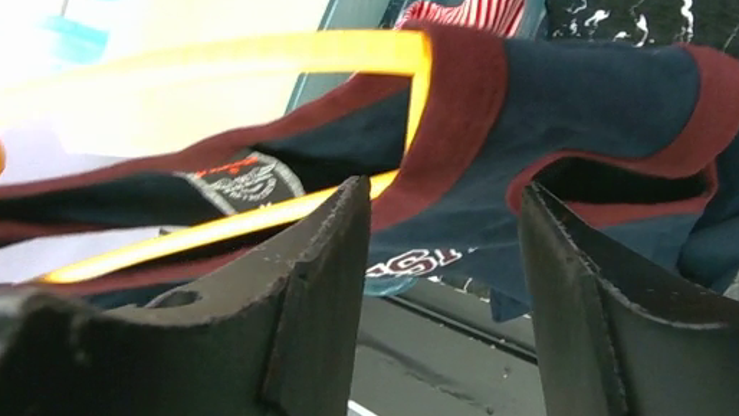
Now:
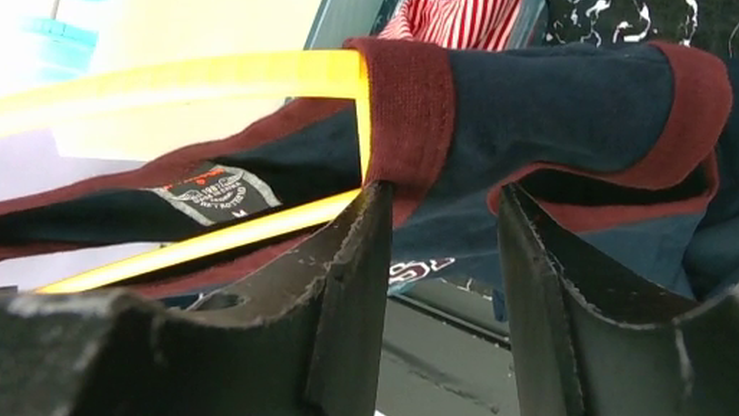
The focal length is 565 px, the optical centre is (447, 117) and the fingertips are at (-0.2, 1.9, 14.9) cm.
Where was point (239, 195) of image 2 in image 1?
[269, 186]
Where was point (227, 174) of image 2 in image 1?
[261, 164]
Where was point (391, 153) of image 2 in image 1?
[438, 129]
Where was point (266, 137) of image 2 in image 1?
[309, 123]
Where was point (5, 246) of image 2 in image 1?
[39, 221]
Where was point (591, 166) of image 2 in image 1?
[617, 153]
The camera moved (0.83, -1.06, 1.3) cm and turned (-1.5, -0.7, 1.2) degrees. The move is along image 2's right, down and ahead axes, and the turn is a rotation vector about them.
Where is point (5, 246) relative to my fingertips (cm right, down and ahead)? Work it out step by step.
Match in image 1: (39, 221)
Lens distortion: small
With the camera's turn undone = (39, 221) rotated by (1.5, 0.7, -1.2) degrees = (53, 213)
Shift in x = 53 - 5 = 48 px
Pixels from centre = 53 - 447 = -394 px
Depth = (focal length × move right - pixels from centre × move ahead) / shift = (565 × 0.83 - (-394) × 1.3) / 48 = (468.95 - (-512.2)) / 48 = 981.15 / 48 = 20.4 cm
Right of the camera ≈ -16.2 cm
Down from the camera ≈ 4.8 cm
Offset = (right, down, depth) - fingertips = (-16.2, 4.8, 20.4) - (-0.2, 1.9, 14.9) = (-16.0, 2.9, 5.5) cm
Between the fingers? no
